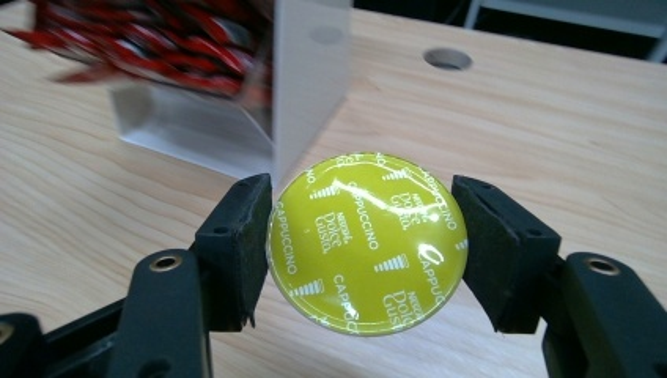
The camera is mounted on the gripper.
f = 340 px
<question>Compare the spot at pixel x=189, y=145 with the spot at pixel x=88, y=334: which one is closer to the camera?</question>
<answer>The spot at pixel x=88, y=334.</answer>
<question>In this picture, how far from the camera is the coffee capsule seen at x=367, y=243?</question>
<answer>8.2 cm.</answer>
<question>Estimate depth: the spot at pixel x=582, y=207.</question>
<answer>22.1 cm.</answer>
